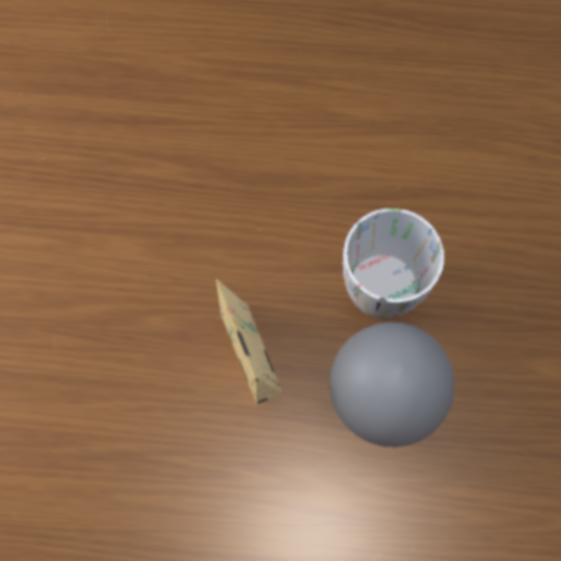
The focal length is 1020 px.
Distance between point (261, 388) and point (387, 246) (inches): 5
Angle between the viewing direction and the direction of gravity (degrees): 19
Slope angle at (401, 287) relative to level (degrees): 0
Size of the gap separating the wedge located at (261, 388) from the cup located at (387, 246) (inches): 2
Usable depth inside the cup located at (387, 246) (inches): 2
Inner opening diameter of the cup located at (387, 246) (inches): 2
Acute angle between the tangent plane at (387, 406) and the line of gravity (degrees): 55
